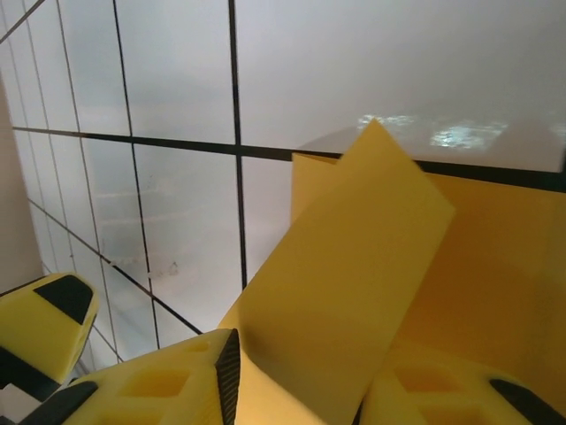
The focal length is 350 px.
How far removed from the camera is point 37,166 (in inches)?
16.23

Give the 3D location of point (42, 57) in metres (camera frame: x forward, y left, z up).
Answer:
(0.301, 0.210, 0.138)

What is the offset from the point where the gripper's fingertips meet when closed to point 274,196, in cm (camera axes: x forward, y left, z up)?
(3.0, 0.5, 4.1)

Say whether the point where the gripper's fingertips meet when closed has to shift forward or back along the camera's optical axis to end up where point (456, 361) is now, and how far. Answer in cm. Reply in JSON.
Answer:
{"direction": "back", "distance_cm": 2.4}

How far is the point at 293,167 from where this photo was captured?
113mm

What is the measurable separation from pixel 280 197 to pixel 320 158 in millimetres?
23

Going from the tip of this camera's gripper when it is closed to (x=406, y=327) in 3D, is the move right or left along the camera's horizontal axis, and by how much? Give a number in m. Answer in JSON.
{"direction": "right", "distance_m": 0.032}

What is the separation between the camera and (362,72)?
8.9 cm

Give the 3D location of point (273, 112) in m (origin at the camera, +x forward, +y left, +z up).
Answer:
(0.115, 0.003, 0.034)

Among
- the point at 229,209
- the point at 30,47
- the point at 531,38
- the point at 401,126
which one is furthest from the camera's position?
the point at 30,47

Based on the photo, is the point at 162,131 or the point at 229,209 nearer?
the point at 229,209

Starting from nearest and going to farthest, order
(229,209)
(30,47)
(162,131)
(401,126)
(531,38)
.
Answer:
(531,38) → (401,126) → (229,209) → (162,131) → (30,47)

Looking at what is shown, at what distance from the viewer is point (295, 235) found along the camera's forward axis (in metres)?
0.086

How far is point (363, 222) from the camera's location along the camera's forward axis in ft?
0.253

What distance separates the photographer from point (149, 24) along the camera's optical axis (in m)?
0.161

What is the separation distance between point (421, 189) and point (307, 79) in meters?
0.049

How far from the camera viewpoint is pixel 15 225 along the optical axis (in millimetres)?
525

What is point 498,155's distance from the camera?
7.2 centimetres

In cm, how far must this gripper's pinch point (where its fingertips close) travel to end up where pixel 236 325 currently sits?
1.5

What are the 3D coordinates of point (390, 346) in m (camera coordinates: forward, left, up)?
(0.074, -0.023, -0.028)

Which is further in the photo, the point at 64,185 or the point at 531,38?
the point at 64,185

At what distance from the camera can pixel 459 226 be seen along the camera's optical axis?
8.0 cm

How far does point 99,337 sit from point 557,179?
1.351 feet

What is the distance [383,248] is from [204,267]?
0.376ft

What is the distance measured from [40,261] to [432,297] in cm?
63.9

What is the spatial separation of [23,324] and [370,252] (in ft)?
0.613
